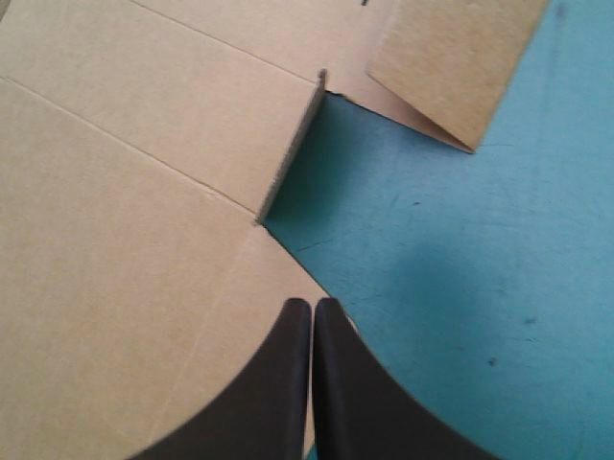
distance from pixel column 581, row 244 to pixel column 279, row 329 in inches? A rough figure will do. Somewhere around 9 in.
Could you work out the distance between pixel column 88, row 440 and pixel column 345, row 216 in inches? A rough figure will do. It's about 10 in.
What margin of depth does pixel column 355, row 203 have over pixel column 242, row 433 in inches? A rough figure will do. By about 10 in.
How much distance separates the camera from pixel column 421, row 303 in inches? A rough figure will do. Estimated at 12 in.
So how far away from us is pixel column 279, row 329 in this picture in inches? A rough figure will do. Maybe 4 in.
